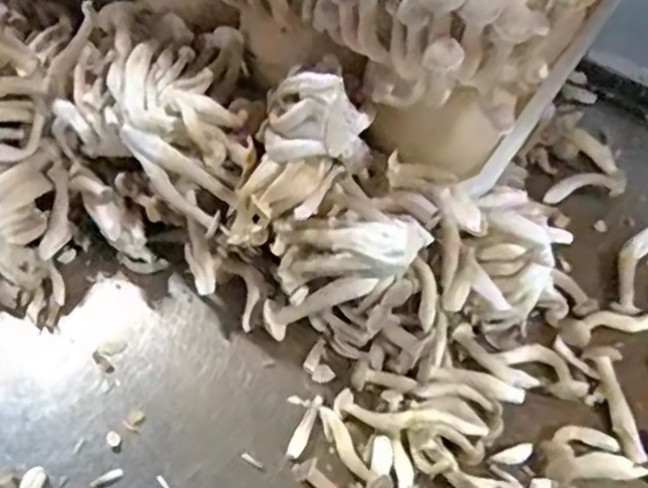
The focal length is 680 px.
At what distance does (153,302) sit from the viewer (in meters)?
0.651

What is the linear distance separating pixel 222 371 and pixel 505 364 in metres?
0.251

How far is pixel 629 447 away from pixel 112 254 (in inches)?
19.83

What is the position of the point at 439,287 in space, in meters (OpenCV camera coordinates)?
(0.100, 0.038, 0.601)

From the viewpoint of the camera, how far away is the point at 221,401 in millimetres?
593

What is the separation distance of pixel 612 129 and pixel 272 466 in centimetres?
54.7

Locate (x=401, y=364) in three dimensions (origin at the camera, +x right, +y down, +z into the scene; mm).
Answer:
(68, 107, 604)

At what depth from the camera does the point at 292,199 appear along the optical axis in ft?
1.930

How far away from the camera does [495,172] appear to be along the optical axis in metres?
0.639

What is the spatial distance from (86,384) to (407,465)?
290mm

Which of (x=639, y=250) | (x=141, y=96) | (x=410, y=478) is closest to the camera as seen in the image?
(x=410, y=478)

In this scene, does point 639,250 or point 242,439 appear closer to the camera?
point 242,439

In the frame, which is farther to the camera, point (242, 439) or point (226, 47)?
point (226, 47)

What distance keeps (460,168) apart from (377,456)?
10.64 inches

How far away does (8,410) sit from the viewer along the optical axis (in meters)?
0.587

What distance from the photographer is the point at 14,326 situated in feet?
2.076

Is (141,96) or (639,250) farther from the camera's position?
(639,250)

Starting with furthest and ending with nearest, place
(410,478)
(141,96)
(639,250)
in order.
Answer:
(639,250), (141,96), (410,478)

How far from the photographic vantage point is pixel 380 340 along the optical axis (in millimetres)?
609

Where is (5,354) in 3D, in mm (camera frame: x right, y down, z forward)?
(-297, 103, 617)

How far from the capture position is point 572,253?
70.8 cm

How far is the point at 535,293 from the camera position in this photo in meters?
0.615

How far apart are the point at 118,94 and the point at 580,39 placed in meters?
0.462
